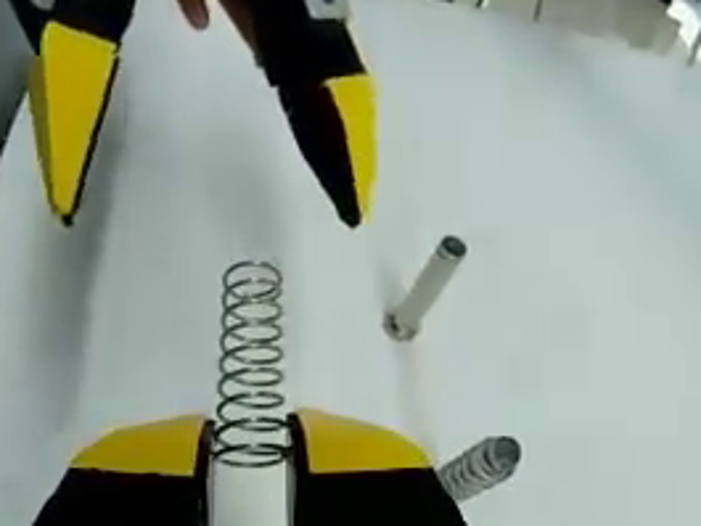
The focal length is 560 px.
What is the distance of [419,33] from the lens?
0.459 meters

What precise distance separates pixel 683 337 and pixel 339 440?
0.301 meters

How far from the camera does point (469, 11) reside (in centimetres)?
52.6

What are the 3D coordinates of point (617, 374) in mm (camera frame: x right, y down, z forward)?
(146, 63, 277)

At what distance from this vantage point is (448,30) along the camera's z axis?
48.0cm

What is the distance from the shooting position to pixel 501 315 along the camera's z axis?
0.916 ft

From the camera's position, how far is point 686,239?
38.0 centimetres

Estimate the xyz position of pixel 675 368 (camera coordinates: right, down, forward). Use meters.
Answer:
(0.197, 0.068, 0.292)

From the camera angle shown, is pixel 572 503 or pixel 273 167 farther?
pixel 273 167

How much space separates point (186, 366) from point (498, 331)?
0.149 metres

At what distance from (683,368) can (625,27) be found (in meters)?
3.499

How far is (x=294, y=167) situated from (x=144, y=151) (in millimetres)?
83

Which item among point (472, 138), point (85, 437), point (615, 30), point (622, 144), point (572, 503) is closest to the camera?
point (85, 437)

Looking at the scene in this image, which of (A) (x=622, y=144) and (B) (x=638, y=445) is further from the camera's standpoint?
(A) (x=622, y=144)

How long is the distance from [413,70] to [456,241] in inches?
9.51

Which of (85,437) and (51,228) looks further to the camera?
(51,228)

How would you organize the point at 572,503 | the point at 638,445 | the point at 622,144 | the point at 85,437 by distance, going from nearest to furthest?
the point at 85,437 → the point at 572,503 → the point at 638,445 → the point at 622,144

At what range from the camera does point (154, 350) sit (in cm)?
21.3

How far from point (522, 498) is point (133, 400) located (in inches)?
6.47

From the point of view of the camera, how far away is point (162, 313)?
0.737 ft

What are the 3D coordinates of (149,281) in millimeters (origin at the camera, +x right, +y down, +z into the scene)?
(-86, 9, 232)

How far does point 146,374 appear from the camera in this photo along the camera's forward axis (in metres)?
0.206

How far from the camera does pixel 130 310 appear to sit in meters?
0.220
